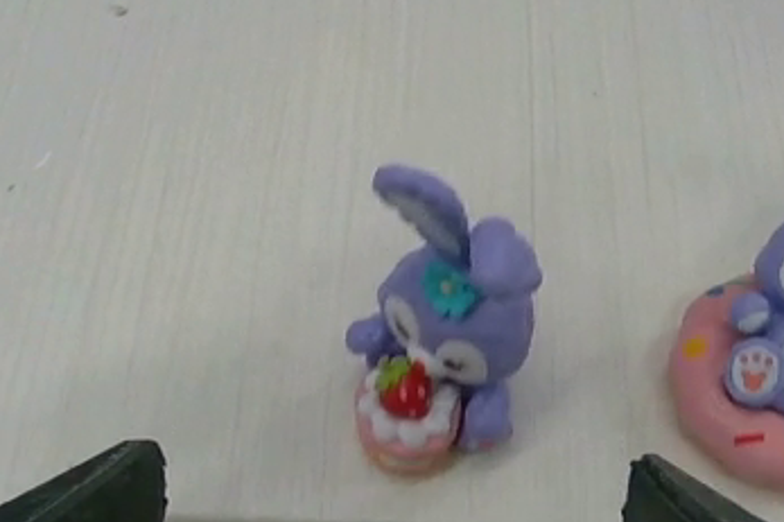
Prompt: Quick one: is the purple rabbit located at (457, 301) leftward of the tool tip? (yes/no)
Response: no

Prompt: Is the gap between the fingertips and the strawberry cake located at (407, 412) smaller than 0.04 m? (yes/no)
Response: no

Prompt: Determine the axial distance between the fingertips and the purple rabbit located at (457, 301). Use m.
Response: 0.047

